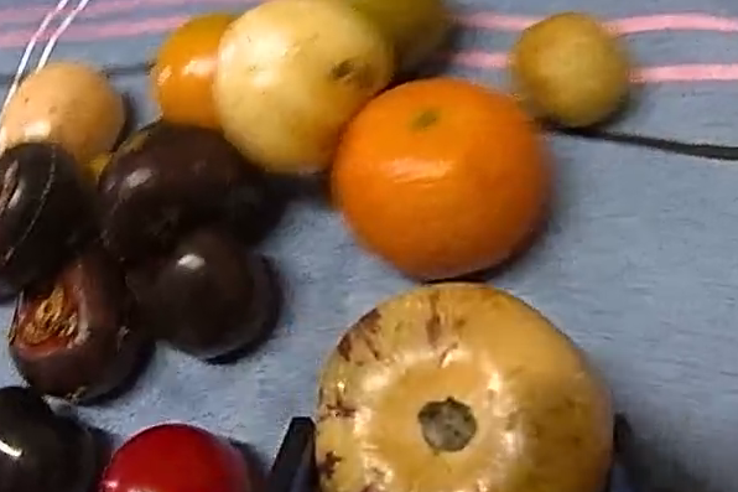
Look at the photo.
Q1. Please work out how wide the orange near (443, 170) is. Write numbers in words.
A1. Forty-three millimetres.

Q2. Can you measure the orange near (443, 170) to the red fruit near (175, 472)? Write numbers in words.
A2. Seventy-nine millimetres.

